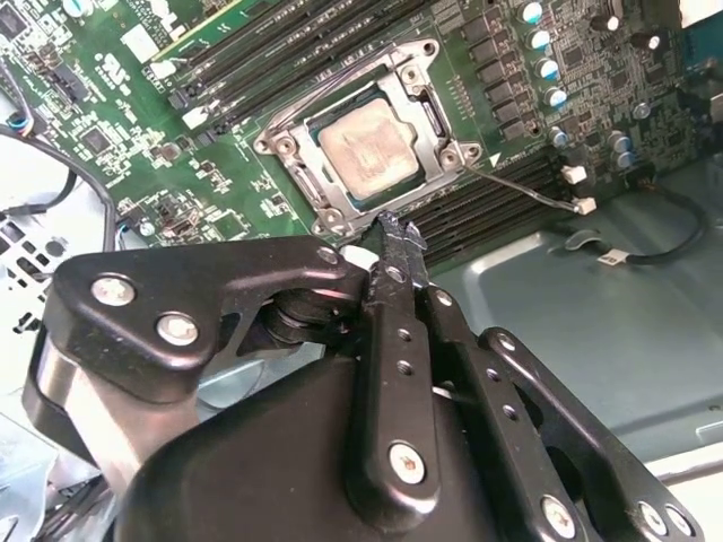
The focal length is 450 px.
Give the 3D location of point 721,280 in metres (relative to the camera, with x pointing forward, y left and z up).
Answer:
(0.182, -0.149, -0.005)

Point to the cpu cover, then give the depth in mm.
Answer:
[298, 142], 224 mm

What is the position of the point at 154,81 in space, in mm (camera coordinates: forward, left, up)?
(214, 99, 90)

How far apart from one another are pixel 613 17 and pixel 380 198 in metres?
0.132

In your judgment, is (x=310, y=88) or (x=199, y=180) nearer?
(x=310, y=88)

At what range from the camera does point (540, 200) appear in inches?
9.67

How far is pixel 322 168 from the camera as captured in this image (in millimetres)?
231

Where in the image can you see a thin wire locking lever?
[531,190]

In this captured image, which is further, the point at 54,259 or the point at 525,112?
the point at 54,259

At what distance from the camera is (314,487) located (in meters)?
0.060

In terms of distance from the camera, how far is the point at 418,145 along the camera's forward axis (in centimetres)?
22.3

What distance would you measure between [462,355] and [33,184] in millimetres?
273

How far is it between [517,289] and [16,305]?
28.1cm

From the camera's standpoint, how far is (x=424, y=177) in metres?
0.238

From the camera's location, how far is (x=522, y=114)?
0.726 feet

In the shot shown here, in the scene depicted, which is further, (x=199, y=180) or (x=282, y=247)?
(x=199, y=180)

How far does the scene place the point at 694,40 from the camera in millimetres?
199

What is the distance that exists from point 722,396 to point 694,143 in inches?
5.60

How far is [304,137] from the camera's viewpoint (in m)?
0.222
